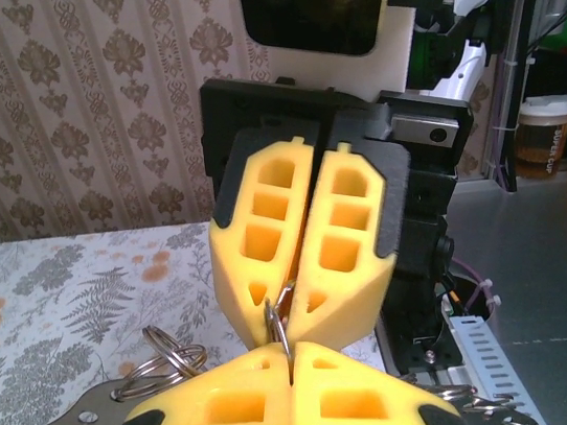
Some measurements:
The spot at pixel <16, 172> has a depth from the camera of 75.6 centimetres.
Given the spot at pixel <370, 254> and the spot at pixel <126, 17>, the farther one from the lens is the spot at pixel <126, 17>.
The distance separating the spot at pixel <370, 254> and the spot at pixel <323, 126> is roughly 5.3 centimetres.
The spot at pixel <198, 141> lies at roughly 72.8 centimetres from the camera.
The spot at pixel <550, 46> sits 117.5 centimetres from the camera.
